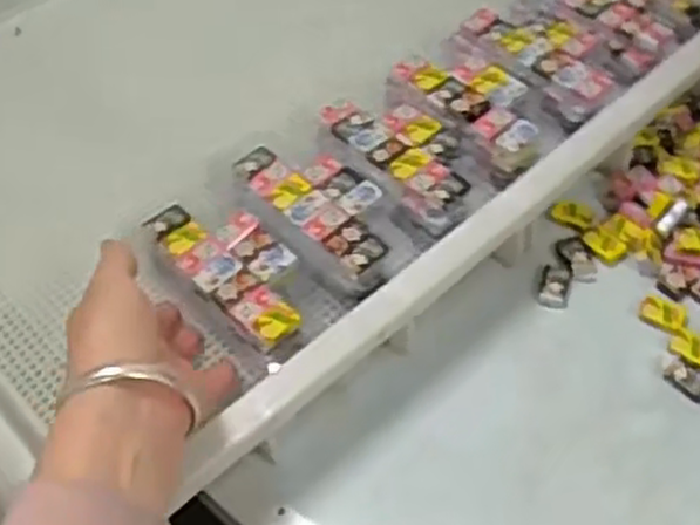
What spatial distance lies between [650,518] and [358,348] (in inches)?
6.96

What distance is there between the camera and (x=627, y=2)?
636 mm

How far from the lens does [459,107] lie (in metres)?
0.59

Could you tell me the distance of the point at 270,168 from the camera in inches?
22.16

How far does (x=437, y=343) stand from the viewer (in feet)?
1.81

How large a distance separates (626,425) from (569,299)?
0.09 m

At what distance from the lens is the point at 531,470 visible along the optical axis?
1.667ft

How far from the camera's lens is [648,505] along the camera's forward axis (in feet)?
1.57

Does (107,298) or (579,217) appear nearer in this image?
(107,298)

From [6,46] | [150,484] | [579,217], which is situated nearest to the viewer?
[150,484]

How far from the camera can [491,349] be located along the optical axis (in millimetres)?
546

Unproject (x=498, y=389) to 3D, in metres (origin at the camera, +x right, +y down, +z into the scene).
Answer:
(0.087, 0.074, 0.532)

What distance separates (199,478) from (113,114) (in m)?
0.42

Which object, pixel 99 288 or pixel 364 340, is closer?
pixel 99 288

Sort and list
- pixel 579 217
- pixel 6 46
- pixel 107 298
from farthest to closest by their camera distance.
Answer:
pixel 6 46
pixel 579 217
pixel 107 298

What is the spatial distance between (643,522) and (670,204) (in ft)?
0.67

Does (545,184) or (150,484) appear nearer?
(150,484)

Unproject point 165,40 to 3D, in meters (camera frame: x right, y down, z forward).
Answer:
(-0.156, -0.189, 0.786)

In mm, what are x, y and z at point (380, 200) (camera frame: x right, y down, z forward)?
(18, -37, 548)

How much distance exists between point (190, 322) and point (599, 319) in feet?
0.80

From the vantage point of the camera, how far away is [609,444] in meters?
0.50

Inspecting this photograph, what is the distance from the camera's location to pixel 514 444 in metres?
0.52

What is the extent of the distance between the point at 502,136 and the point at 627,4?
0.510 ft
